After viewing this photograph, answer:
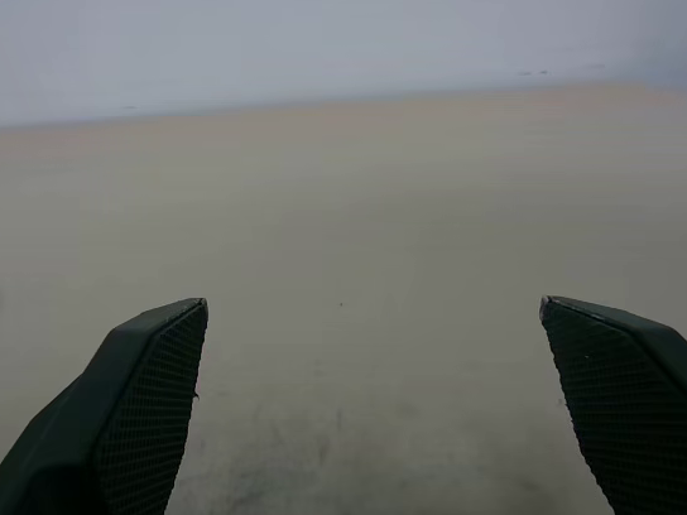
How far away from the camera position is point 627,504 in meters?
0.08

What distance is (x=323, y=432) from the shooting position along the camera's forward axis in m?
0.17

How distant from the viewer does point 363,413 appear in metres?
0.17

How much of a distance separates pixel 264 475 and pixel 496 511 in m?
0.07

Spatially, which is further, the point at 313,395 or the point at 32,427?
the point at 313,395

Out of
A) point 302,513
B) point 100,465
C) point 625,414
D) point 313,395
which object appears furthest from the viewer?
point 313,395

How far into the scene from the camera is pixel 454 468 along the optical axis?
5.90 inches

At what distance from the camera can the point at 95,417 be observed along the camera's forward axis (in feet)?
0.20

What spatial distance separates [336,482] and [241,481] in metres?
0.03

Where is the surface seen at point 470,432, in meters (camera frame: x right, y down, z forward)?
(0.040, 0.056, 0.160)

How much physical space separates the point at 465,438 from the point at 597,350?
0.270 feet

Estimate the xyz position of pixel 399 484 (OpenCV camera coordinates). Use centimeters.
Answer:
(1.6, 6.7, 14.8)

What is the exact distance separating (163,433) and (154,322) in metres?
0.02

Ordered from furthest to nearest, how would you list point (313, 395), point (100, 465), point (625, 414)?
point (313, 395) → point (625, 414) → point (100, 465)

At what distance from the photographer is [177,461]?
0.08m

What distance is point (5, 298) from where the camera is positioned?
0.25 m

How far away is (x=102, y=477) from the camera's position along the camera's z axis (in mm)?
58

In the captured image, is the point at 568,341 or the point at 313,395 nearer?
the point at 568,341

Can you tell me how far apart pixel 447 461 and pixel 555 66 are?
0.59 meters

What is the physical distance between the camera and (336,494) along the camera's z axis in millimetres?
146

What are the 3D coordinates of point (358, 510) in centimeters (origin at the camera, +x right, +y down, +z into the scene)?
(0.4, 7.2, 14.2)

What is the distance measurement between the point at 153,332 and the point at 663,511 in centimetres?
7.8
